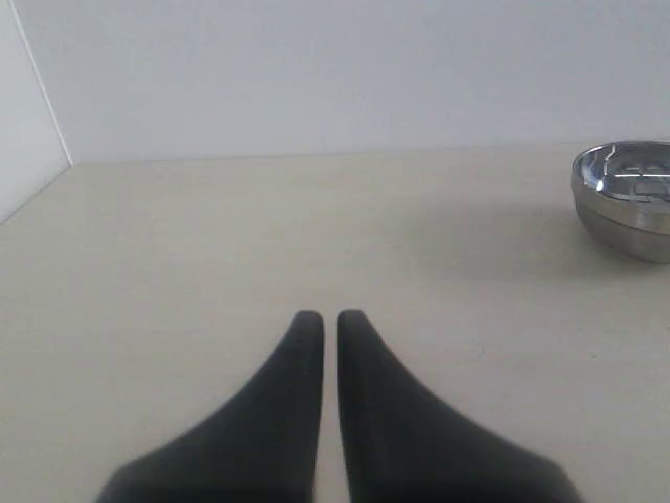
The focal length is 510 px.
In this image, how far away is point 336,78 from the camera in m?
0.650

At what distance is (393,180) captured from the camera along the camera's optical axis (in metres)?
0.623

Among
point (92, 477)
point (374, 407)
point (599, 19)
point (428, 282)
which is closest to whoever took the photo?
point (374, 407)

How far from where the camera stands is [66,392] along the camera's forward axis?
37.4cm

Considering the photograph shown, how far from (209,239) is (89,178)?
27.5cm

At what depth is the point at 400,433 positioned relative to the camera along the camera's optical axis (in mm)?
70

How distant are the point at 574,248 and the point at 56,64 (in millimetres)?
649

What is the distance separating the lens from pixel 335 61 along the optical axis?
63.8cm

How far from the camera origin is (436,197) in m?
0.574

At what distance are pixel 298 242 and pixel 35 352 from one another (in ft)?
0.795

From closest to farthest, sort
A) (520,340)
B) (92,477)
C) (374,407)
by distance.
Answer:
(374,407) < (92,477) < (520,340)

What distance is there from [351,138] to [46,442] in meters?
0.489

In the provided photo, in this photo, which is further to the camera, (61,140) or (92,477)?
(61,140)

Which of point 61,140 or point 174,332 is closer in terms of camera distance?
point 174,332

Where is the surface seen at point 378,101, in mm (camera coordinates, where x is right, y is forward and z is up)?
(58, 662, 163)

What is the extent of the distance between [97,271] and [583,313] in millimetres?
433

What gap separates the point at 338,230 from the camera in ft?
1.751

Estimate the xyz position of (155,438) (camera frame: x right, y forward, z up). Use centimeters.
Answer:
(-11.3, 33.2, -13.4)

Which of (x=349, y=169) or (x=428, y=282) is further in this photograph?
(x=349, y=169)

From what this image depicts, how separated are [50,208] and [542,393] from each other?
582mm

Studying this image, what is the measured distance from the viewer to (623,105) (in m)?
0.638

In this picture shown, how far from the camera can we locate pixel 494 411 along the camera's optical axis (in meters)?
0.329

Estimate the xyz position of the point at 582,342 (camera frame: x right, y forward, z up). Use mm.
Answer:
(178, 372, -81)
